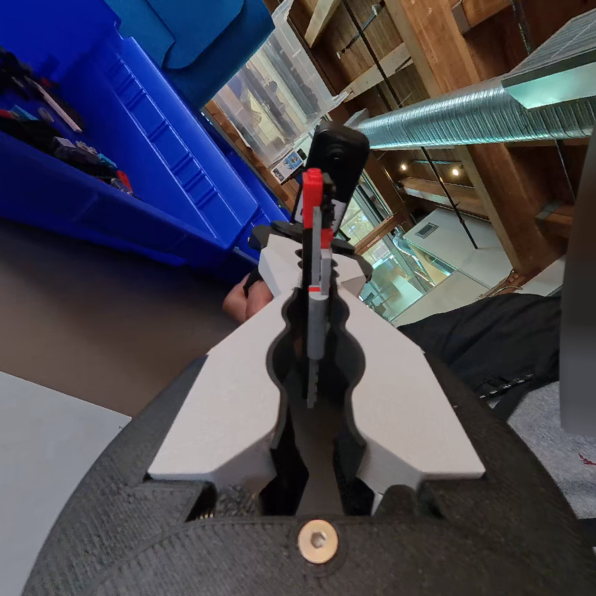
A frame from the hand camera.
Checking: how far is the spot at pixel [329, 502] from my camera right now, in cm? 25.5cm.
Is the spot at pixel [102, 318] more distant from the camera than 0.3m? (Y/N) N.
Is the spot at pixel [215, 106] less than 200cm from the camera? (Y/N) Y.
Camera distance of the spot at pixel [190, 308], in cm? 29.7cm.
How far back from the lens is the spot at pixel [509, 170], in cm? 364.3cm.
